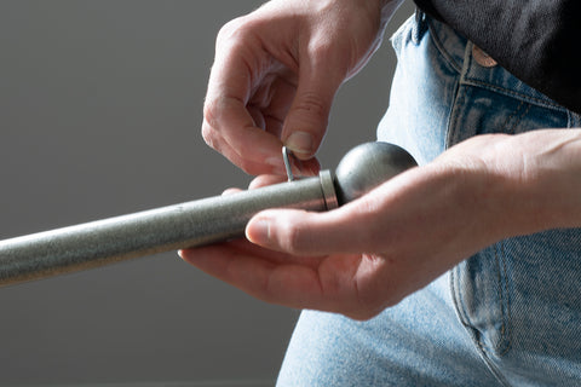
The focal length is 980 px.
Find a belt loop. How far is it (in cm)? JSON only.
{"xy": [419, 27], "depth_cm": 68.1}
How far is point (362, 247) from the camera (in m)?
0.514
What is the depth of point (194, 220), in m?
0.556
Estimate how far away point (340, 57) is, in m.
0.661
